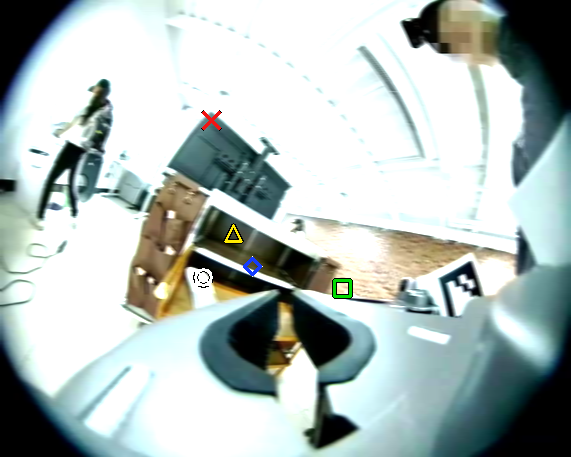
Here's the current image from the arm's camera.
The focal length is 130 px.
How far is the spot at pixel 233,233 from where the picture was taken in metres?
1.058 m

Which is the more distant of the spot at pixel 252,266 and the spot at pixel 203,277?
the spot at pixel 252,266

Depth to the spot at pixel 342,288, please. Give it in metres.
3.068 m

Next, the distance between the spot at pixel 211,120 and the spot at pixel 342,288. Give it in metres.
3.869 m

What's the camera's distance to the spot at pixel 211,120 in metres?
0.884 m

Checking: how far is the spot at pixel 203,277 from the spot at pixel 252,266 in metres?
0.311 m

